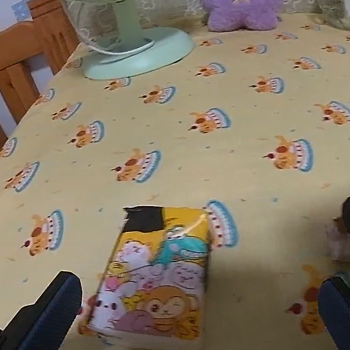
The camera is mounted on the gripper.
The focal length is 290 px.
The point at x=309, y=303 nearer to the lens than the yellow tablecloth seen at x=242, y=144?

Yes

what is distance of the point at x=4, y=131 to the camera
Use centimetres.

71.4

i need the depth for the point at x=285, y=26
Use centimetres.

45.1

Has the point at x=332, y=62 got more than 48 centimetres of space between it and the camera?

No

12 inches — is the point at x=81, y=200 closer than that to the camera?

Yes

